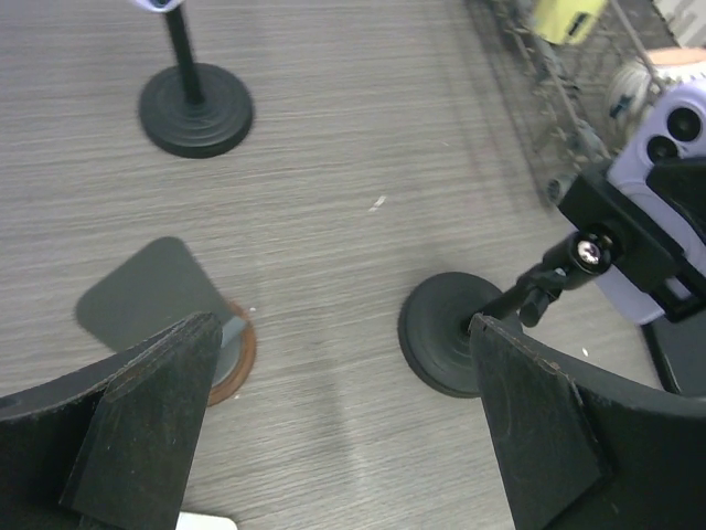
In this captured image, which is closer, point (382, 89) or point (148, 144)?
point (148, 144)

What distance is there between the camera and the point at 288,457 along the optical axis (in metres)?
0.328

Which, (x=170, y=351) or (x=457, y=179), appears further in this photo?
(x=457, y=179)

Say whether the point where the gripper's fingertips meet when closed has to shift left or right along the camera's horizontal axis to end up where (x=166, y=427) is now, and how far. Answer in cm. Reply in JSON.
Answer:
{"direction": "left", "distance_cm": 4.2}

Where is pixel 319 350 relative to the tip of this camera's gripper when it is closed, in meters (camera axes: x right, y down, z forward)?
(-0.026, 0.051, 0.214)

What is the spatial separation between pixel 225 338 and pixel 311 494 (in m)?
0.135

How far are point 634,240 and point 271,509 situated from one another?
0.293 m

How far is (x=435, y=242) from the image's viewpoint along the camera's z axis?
1.377 ft

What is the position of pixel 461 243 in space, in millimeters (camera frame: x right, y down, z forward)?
(105, -23, 424)

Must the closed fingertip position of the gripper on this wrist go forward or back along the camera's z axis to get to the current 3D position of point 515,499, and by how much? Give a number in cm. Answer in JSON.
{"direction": "back", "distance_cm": 3.9}

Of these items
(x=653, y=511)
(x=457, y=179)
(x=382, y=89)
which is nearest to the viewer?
(x=653, y=511)

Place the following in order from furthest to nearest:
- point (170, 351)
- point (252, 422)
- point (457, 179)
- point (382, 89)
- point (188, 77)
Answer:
point (382, 89) > point (457, 179) > point (188, 77) > point (252, 422) > point (170, 351)

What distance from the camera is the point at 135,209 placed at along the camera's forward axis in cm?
38.6

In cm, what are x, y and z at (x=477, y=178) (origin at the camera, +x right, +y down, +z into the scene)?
(13.0, -9.4, 45.7)

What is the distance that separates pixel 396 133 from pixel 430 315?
208 millimetres

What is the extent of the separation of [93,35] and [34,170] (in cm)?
17.2

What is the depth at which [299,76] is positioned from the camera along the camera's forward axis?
0.474m

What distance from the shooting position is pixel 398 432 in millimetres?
347

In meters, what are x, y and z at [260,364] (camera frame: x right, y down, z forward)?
(-0.076, 0.079, 0.351)

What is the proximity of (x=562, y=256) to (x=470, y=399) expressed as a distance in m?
0.181

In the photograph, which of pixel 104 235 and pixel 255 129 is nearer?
pixel 104 235

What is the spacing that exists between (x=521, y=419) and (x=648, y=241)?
0.492ft

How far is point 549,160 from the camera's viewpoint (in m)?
0.482

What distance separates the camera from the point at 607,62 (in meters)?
0.552

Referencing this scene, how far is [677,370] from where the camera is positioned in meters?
0.393

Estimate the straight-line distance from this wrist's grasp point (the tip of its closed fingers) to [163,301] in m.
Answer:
0.148

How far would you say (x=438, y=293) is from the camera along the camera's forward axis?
0.382 meters
